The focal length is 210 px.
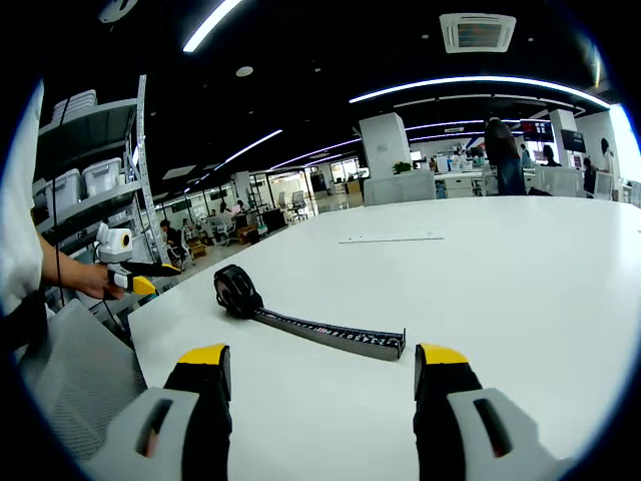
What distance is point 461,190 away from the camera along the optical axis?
2568 millimetres

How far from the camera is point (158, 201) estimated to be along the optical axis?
4.428 metres

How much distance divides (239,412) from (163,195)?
20.643 feet

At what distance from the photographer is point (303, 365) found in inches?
8.11

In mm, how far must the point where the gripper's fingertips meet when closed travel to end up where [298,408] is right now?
91

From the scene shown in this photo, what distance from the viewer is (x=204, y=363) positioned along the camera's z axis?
104 millimetres

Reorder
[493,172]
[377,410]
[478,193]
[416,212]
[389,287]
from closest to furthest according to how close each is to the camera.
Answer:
[377,410] → [389,287] → [416,212] → [493,172] → [478,193]

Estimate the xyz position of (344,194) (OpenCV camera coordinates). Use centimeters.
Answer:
(50.4, -135.5, 530.8)

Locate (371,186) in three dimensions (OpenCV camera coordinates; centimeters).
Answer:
(28.0, -36.4, 121.2)

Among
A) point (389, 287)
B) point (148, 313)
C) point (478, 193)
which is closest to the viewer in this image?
point (389, 287)

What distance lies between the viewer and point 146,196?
78.1 cm

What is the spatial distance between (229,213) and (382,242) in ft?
17.274

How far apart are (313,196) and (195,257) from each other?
10.772 ft

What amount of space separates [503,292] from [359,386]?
0.231 metres

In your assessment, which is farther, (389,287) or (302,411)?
(389,287)

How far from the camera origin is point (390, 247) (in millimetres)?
485

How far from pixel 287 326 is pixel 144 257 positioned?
4.027ft

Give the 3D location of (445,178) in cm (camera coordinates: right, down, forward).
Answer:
(181.2, -103.3, 268.8)

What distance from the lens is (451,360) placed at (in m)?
0.108

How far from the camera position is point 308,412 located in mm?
145

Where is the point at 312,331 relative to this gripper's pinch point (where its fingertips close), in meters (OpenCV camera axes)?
(-0.018, 0.040, 0.119)

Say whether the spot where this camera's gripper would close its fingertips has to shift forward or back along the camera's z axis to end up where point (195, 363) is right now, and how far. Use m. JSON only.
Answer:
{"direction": "back", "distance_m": 0.025}

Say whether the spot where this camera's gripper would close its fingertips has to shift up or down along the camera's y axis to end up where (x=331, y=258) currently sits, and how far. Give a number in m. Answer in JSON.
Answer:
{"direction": "up", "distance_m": 0.037}

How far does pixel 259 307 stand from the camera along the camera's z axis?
33.0 cm

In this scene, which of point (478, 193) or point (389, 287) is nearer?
point (389, 287)

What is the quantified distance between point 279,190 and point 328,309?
531.8 centimetres

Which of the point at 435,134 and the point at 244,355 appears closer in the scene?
the point at 244,355
